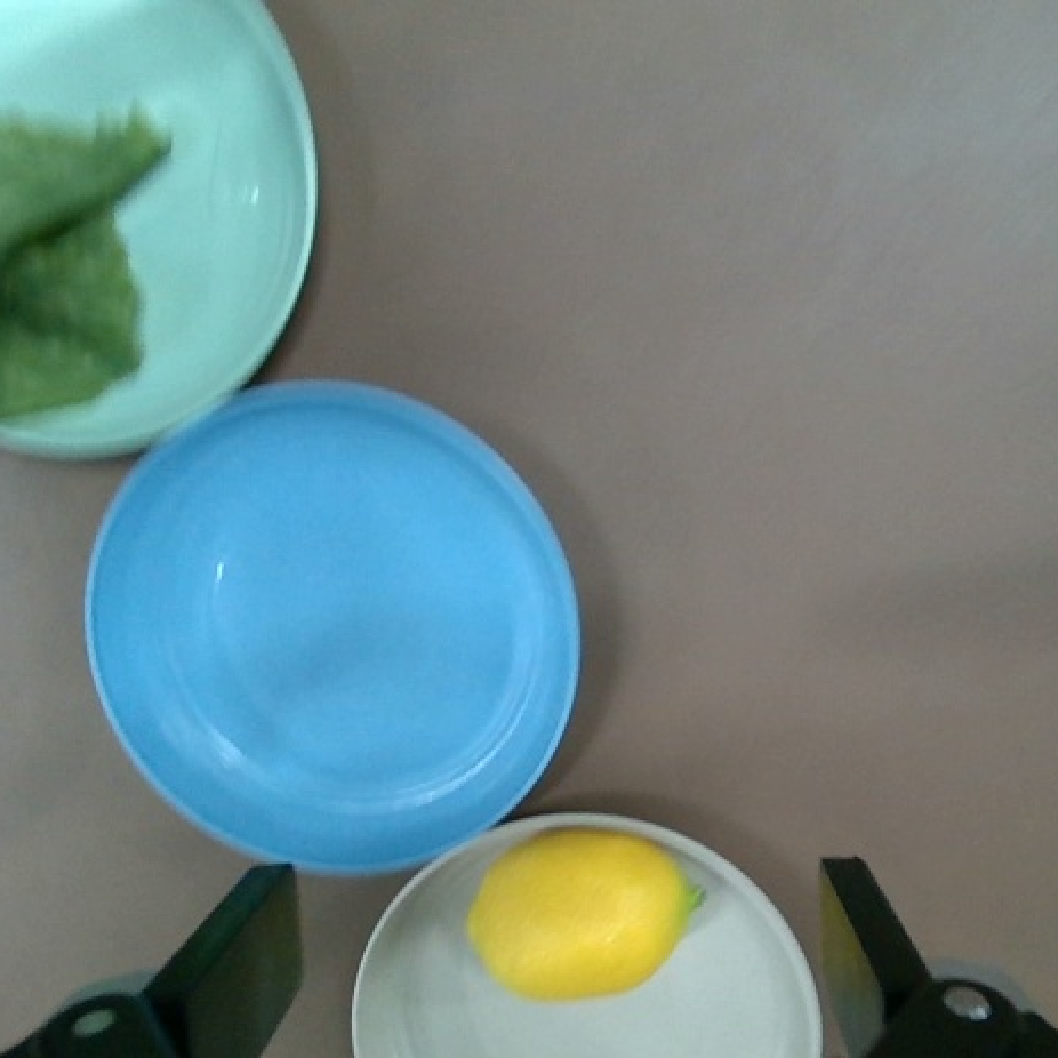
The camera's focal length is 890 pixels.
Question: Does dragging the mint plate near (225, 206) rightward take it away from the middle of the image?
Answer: no

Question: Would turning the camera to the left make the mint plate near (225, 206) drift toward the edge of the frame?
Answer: no

